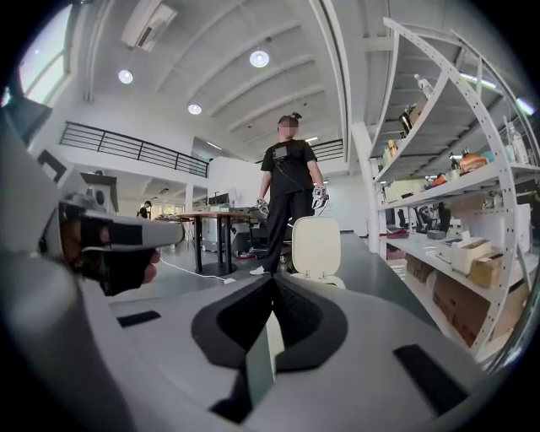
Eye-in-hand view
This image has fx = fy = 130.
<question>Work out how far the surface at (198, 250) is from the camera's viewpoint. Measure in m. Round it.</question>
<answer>about 1.5 metres</answer>
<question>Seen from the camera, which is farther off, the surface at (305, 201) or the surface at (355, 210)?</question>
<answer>the surface at (355, 210)</answer>
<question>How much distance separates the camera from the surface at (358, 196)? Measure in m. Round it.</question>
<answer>about 4.4 metres</answer>
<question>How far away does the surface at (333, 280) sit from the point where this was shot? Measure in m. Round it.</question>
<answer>about 0.4 metres</answer>
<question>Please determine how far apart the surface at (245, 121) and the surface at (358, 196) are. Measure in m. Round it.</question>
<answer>about 6.1 metres</answer>
